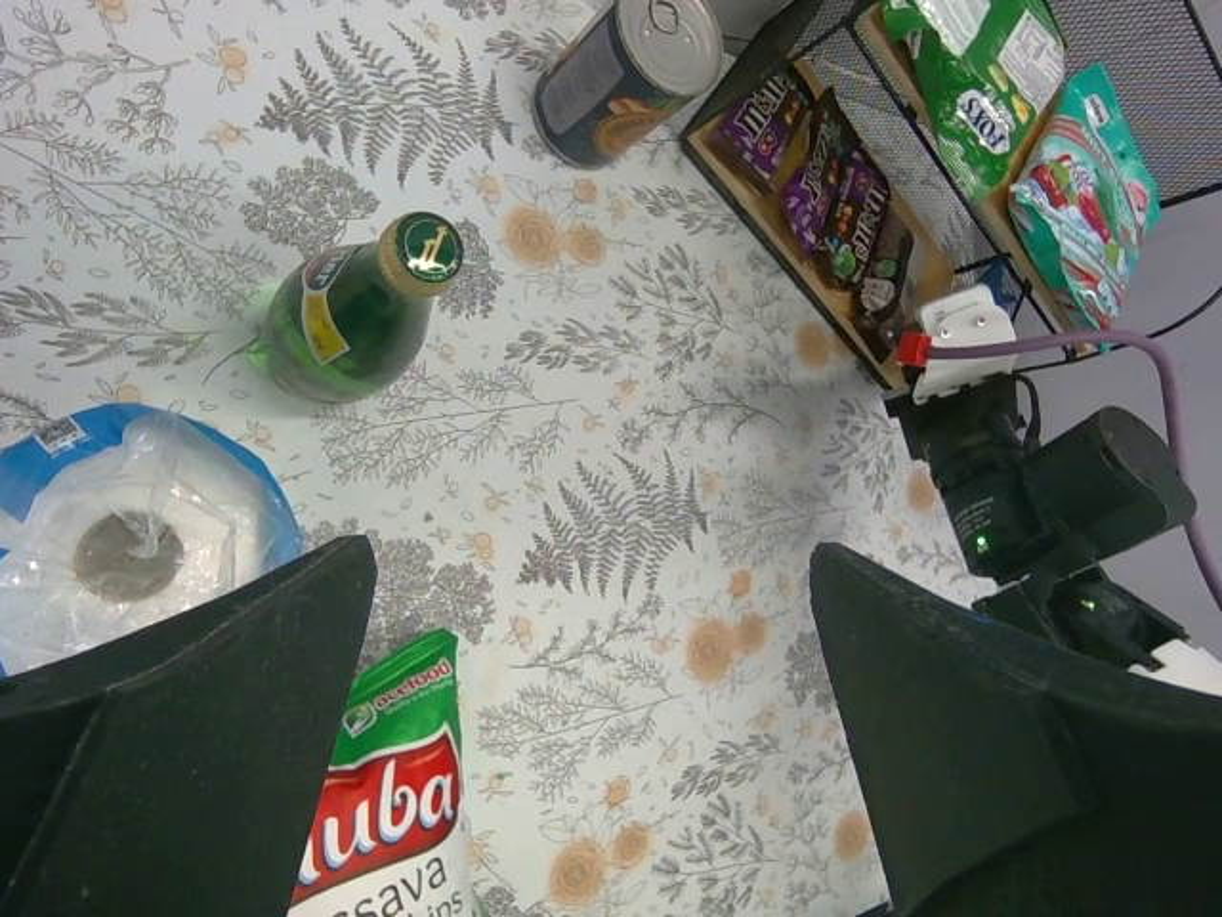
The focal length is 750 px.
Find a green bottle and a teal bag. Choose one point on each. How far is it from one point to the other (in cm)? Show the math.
Green bottle: at (346, 325), depth ≈ 30.2 cm
Teal bag: at (1083, 195), depth ≈ 48.5 cm
Gap in the image plane ≈ 43.7 cm
Depth gap = 48.5 - 30.2 = 18.3 cm
Straight-line distance = sqrt(gap in the image plane^2 + depth gap^2) = sqrt(43.7^2 + 18.3^2) = 47.4 cm
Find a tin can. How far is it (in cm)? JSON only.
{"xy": [646, 56], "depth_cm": 41.4}
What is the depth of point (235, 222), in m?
0.397
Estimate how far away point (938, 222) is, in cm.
72.8
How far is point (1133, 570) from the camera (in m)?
0.684
